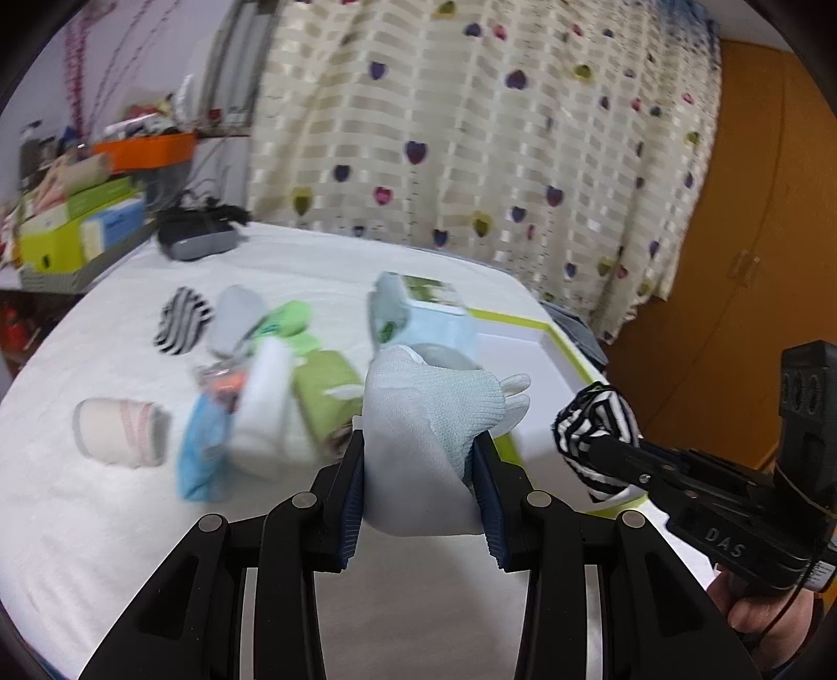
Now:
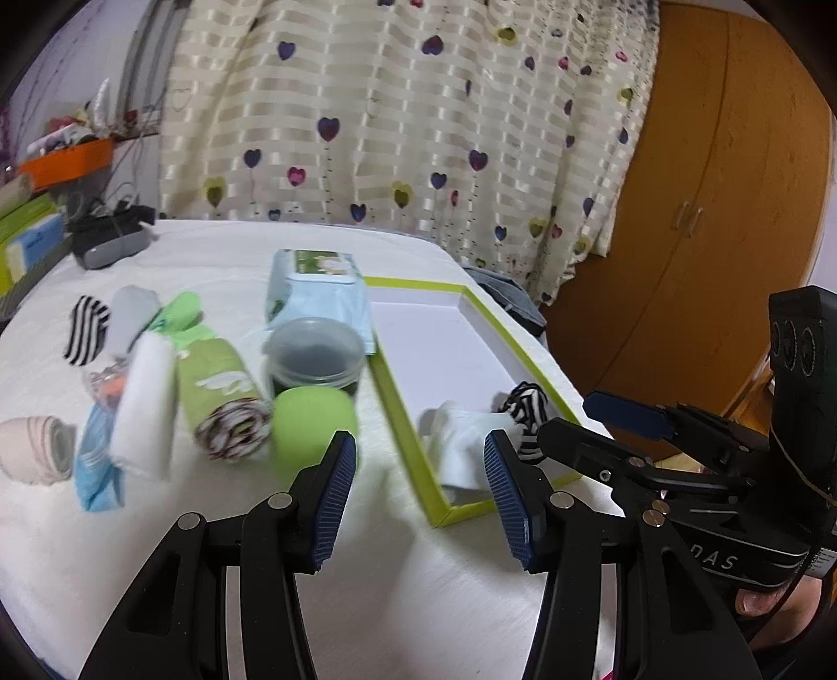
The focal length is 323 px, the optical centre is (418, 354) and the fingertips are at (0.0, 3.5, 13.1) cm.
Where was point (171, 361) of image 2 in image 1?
[289, 367]
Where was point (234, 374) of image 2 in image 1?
[362, 387]
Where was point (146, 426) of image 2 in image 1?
[268, 426]
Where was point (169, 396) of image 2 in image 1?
[285, 399]
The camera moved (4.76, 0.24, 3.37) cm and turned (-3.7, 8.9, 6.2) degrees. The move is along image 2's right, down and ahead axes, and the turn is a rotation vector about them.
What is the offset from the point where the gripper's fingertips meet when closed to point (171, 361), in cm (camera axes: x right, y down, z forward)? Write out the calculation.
Same point in image 1: (289, 367)
Lens distortion: too large to triangulate
Depth: about 18.1 cm
Right of the camera: about -17.6 cm
Down from the camera: about 0.5 cm
From the fingertips = (right, down, depth) - fingertips = (-17.6, 0.5, 18.1) - (0.0, 3.5, 13.1) = (-17.6, -3.0, 5.0) cm
Would the fingertips close on that exact spot? no
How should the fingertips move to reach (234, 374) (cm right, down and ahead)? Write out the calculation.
Same point in image 1: (362, 387)
Lens distortion: too large to triangulate
Depth: about 19.2 cm
Right of the camera: about -12.3 cm
Down from the camera: about 1.4 cm
From the fingertips = (right, down, depth) - fingertips = (-12.3, 1.4, 19.2) - (0.0, 3.5, 13.1) = (-12.3, -2.1, 6.1) cm
Would the fingertips close on that exact spot? no
